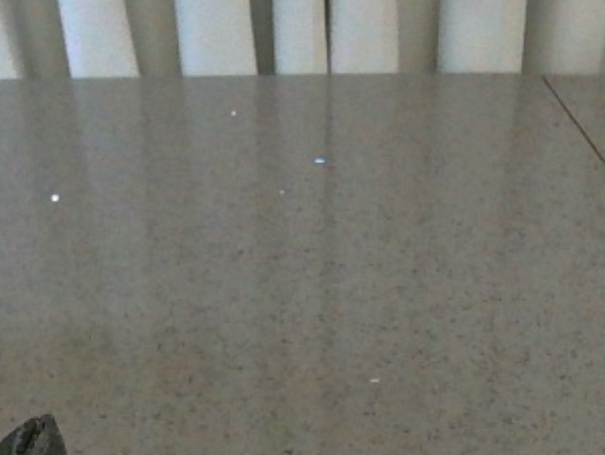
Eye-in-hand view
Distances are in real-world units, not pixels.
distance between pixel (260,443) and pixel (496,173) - 288 millimeters
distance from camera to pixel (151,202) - 503 millimeters
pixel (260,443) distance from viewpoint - 312 millimeters
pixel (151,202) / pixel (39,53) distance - 286 millimeters
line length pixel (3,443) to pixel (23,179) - 471 millimeters
